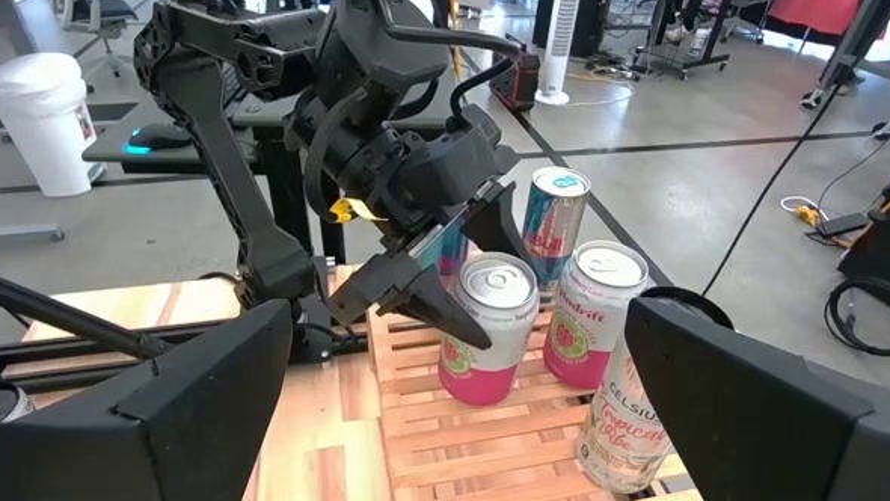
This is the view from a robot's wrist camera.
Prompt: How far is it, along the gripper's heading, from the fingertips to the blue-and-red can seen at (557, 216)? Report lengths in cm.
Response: about 32.2 cm

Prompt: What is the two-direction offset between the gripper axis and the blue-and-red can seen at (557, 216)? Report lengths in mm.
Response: 115 mm to the right, 87 mm down

